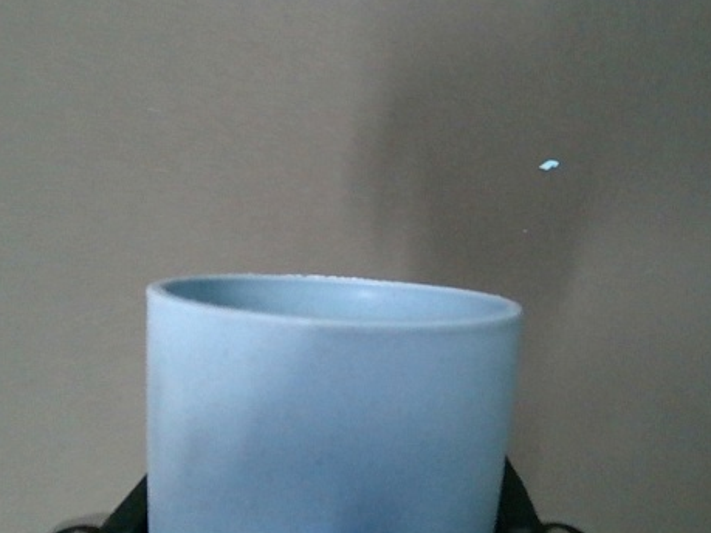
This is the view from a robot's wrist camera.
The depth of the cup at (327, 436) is 97 mm.
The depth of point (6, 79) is 250 mm.
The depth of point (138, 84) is 247 mm.
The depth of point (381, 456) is 99 mm.
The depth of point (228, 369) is 97 mm.
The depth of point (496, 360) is 182 mm.
